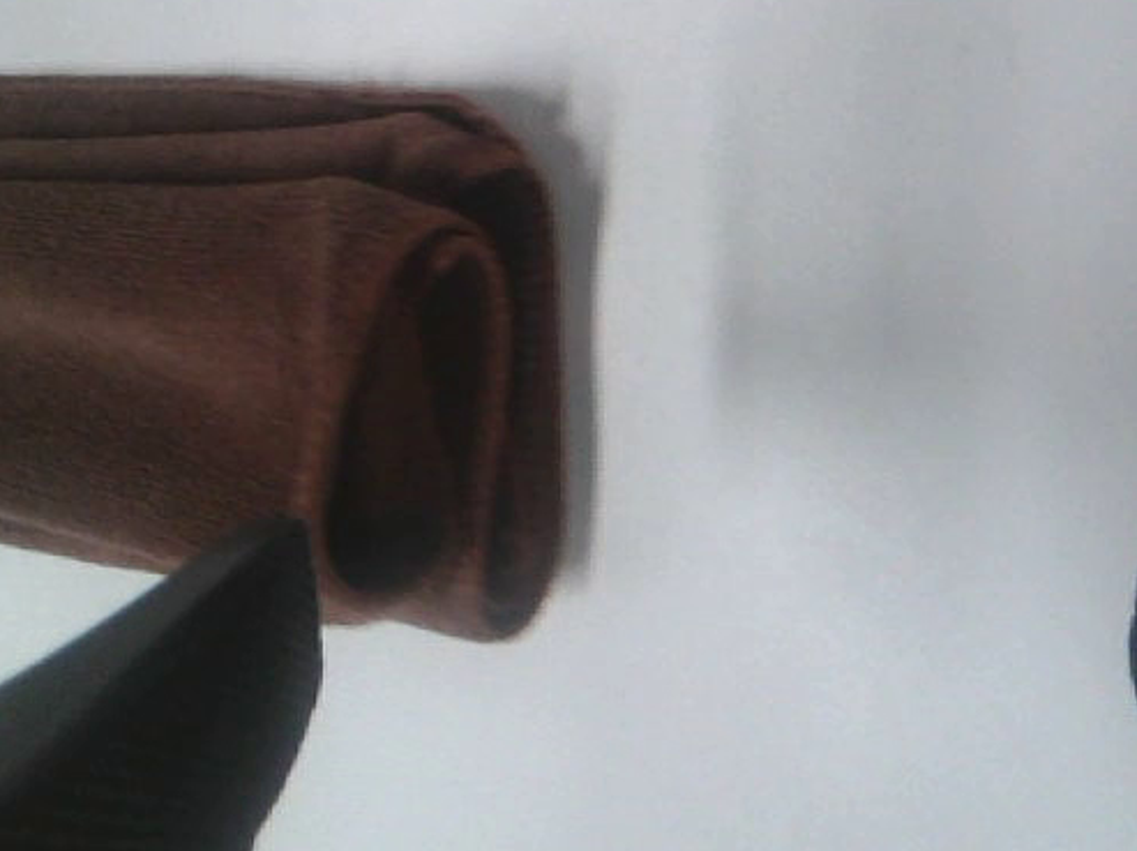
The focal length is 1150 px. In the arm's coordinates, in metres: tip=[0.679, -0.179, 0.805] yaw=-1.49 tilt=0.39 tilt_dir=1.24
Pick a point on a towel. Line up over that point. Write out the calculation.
Towel: pixel (268, 298)
Where the gripper would land: (871, 398)
Error right in the picture: about -0.096 m
Error up in the picture: about 0.015 m
Picture right, in the arm's axes = (cos(yaw), sin(yaw)) = (cos(-1.49), sin(-1.49)) = (0.081, -0.997)
Picture up, in the arm's axes = (-sin(yaw), cos(yaw)) = (0.997, 0.081)
Move = error right * picture right + error up * picture up = -0.096 * (0.081, -0.997) + 0.015 * (0.997, 0.081) = (0.007, 0.097) m
New position = tip + move = (0.679, -0.179) + (0.007, 0.097) = (0.686, -0.082) m
Length of the move = sqrt(0.007^2 + 0.097^2) = 0.097 m
Lined up already (within 0.02 m)? 0.097 >= 0.02, so no
